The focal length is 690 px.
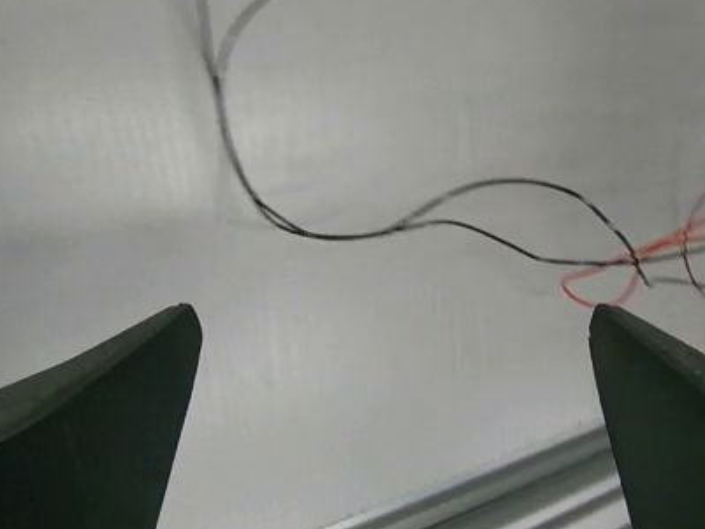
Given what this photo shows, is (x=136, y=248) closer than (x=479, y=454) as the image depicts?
Yes

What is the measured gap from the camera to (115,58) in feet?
0.818

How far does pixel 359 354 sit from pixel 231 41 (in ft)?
0.479

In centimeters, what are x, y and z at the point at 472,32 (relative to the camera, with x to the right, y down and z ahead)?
(5.6, -10.9, 31.7)

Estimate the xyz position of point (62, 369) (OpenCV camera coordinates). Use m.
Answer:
(-0.044, 0.016, 0.108)

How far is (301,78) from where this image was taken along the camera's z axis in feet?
0.926

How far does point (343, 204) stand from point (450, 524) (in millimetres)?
184

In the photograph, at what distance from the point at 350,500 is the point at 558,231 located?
0.570 ft

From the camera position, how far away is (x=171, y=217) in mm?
268

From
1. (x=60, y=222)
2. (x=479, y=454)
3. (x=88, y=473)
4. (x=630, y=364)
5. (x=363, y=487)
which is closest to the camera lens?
(x=88, y=473)

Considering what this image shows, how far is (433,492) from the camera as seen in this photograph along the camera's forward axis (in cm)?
35.5

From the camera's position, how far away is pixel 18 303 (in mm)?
249

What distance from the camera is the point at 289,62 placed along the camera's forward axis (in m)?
0.279

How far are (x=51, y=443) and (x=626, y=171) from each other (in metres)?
0.357

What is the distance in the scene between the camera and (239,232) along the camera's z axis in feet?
0.924

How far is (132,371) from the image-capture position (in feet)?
0.382

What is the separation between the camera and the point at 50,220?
0.249 metres

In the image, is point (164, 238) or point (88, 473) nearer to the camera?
point (88, 473)

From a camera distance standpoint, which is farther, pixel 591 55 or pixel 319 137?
pixel 591 55

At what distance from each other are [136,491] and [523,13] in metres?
0.291

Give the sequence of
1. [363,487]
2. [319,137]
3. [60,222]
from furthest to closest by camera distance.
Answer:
1. [363,487]
2. [319,137]
3. [60,222]

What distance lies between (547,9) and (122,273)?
0.777ft

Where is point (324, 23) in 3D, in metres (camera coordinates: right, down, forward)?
(-0.011, -0.099, 0.283)
